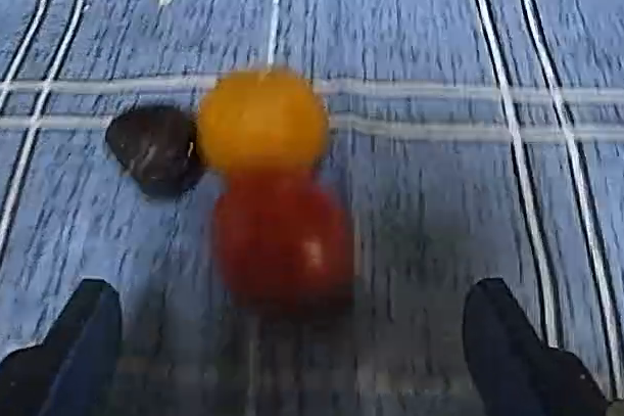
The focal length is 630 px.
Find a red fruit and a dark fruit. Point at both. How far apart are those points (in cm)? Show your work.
Red fruit: at (282, 239), depth ≈ 11.5 cm
Dark fruit: at (151, 142), depth ≈ 14.0 cm
Offset across the image ≈ 3.4 cm
Depth offset = 14.0 - 11.5 = 2.5 cm
Straight-line distance = √(offset across the image² + depth offset²) = √(3.4² + 2.5²) = 4.2 cm
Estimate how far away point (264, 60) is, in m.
0.175
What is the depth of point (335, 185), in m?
0.148
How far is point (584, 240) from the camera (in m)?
0.132
